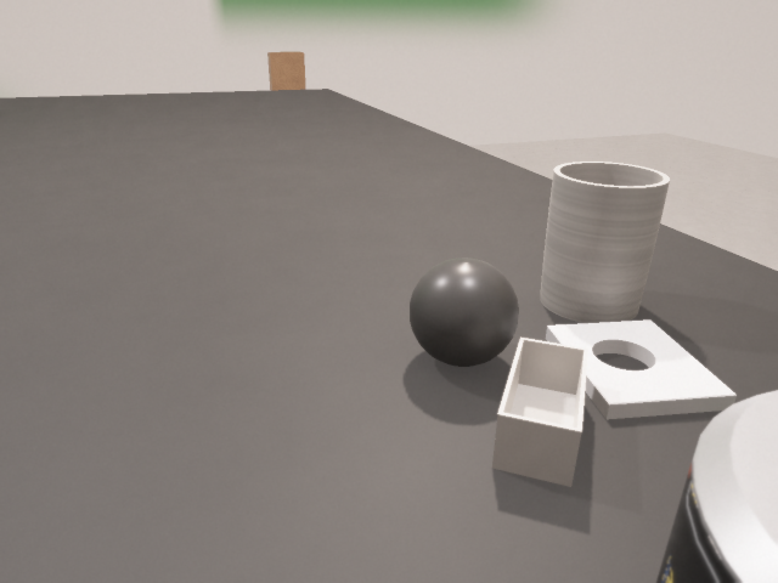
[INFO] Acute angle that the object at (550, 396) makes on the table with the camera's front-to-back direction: 19°
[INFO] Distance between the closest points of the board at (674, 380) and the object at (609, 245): 1.2 centimetres
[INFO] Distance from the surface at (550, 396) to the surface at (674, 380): 6.1 centimetres
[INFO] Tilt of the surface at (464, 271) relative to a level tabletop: 17°
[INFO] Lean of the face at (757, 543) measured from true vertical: 45°
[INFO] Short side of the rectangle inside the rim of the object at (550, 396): 2.8 centimetres
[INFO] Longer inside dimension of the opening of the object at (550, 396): 6.1 centimetres
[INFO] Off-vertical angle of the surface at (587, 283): 2°
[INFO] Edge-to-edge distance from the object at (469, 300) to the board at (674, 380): 3.0 centimetres
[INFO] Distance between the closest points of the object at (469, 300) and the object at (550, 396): 0.7 centimetres
